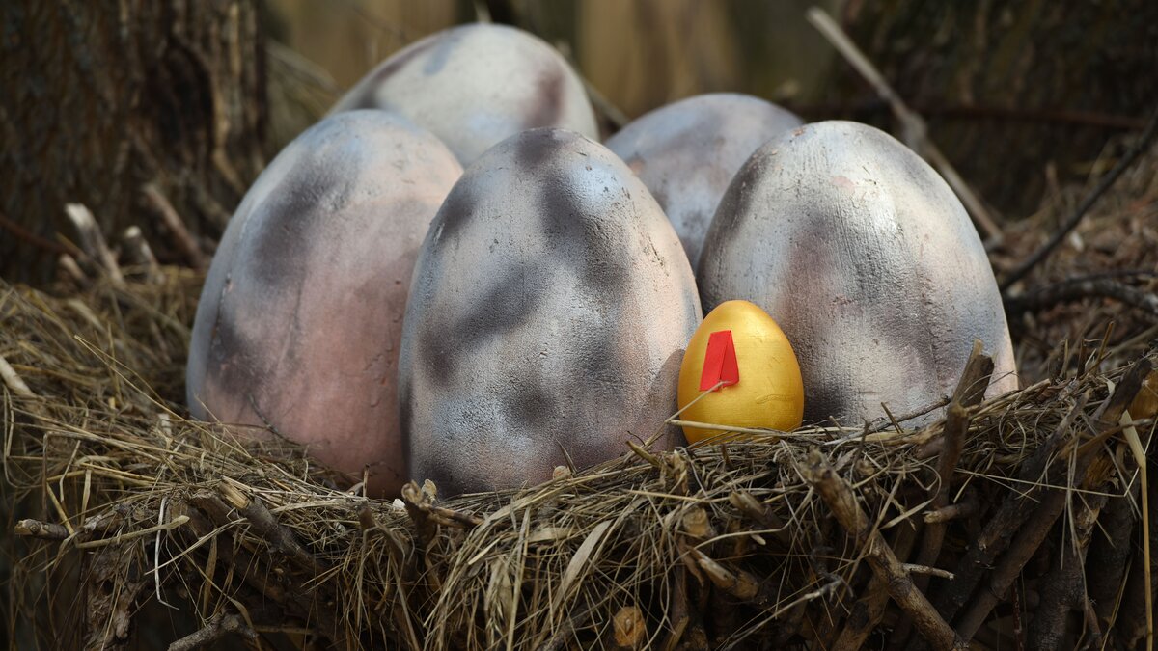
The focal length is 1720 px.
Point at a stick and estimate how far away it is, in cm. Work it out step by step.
Position in the image: (951, 455)
Endpoints: (902, 640), (978, 339)
Span in the image = √((978 − 902)² + (640 − 339)²) = 310 px
True span ≈ 12.8 cm
Distance = focal length × true span / span in the image = 1720 × 12.8 / 310 = 71.0 cm
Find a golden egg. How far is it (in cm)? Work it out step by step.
Position in the image: (755, 379)
Endpoints: (740, 426), (741, 301)
Span in the image = √((741 − 740)² + (426 − 301)²) = 125 px
True span ≈ 5.7 cm
Distance = focal length × true span / span in the image = 1720 × 5.7 / 125 = 78.4 cm
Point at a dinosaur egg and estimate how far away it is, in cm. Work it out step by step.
Position in the image: (322, 292)
Endpoints: (288, 438), (367, 111)
Span in the image = √((367 − 288)² + (438 − 111)²) = 336 px
True span ≈ 17.2 cm
Distance = focal length × true span / span in the image = 1720 × 17.2 / 336 = 88.0 cm
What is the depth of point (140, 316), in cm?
106.8
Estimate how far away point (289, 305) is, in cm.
87.2
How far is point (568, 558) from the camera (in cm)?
71.8
